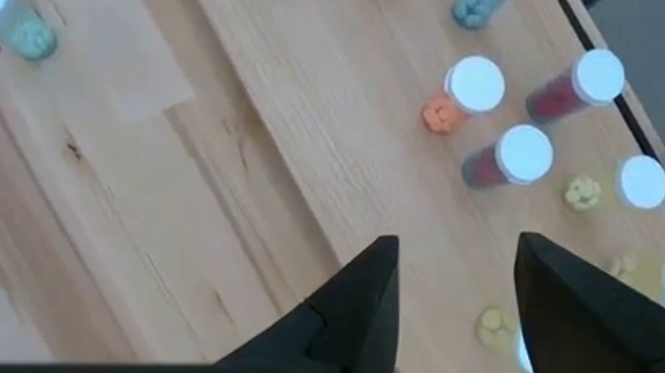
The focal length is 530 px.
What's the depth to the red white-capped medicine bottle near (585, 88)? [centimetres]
25.8cm
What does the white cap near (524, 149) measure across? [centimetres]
2.7cm
